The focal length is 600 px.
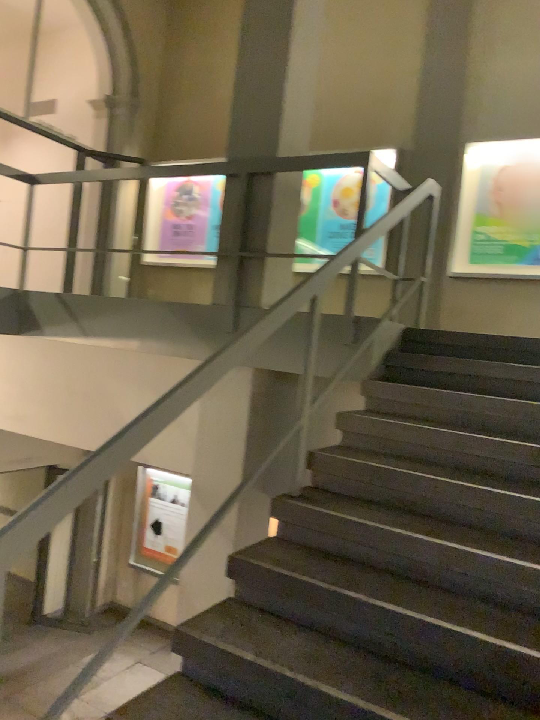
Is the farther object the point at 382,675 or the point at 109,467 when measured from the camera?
the point at 382,675

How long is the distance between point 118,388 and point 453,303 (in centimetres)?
248

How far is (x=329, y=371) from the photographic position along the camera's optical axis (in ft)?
10.8

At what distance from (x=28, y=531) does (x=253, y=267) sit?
8.54 ft

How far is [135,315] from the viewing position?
4.13 m

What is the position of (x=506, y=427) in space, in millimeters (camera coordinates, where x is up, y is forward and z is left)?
(-338, 2691, -1064)

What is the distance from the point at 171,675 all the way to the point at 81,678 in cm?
35

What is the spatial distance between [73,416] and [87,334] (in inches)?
35.3

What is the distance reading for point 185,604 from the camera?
357 cm

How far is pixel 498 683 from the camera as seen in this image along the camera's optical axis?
173 cm

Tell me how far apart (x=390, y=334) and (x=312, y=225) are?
0.87 m

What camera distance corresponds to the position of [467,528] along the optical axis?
2.24 m

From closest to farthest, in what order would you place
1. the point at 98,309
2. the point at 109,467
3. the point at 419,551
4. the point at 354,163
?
the point at 109,467 < the point at 419,551 < the point at 354,163 < the point at 98,309

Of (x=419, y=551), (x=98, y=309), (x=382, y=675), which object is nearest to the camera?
(x=382, y=675)

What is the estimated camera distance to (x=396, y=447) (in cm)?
274

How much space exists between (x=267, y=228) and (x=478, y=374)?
1.52 metres

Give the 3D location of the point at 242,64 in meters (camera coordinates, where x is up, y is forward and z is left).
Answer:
(1.77, 3.69, 0.17)

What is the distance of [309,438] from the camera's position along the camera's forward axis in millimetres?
3701

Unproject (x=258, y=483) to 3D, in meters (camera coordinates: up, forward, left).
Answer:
(-0.82, 3.73, 0.06)

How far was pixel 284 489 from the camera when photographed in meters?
3.77

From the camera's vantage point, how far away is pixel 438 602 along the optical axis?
197cm

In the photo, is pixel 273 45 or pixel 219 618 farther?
pixel 273 45

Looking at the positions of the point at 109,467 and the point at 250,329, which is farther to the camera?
the point at 250,329
